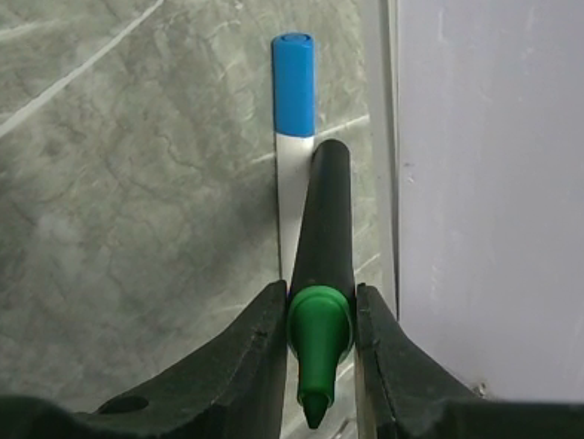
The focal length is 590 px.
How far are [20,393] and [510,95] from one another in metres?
0.211

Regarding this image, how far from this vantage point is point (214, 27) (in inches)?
6.18

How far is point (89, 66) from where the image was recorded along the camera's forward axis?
0.133m

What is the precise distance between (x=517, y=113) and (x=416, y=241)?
0.383ft

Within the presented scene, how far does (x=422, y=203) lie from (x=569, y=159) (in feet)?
0.304

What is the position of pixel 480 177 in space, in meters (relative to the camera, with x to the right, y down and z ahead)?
(0.094, -0.021, 0.284)

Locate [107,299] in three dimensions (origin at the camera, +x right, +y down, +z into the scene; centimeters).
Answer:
(-4.9, 2.2, 16.2)

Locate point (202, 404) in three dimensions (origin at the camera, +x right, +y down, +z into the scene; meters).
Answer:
(-0.011, 0.024, 0.076)

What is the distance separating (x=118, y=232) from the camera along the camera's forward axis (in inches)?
6.16

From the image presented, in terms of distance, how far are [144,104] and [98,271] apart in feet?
0.147

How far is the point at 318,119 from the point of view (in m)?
0.209

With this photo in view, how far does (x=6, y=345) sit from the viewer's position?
0.142 metres

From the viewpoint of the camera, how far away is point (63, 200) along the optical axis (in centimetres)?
14.0

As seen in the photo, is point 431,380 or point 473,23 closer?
point 431,380

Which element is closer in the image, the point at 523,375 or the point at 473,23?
the point at 473,23

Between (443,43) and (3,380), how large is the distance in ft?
0.683

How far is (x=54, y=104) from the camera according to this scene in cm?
13.0

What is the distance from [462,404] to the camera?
1.31 inches

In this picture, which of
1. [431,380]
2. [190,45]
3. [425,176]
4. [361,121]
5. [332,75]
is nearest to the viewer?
[431,380]

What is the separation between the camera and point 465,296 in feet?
1.136

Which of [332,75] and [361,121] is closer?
[332,75]

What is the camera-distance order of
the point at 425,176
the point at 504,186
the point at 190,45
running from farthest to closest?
the point at 425,176 → the point at 504,186 → the point at 190,45

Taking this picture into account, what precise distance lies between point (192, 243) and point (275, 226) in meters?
0.040
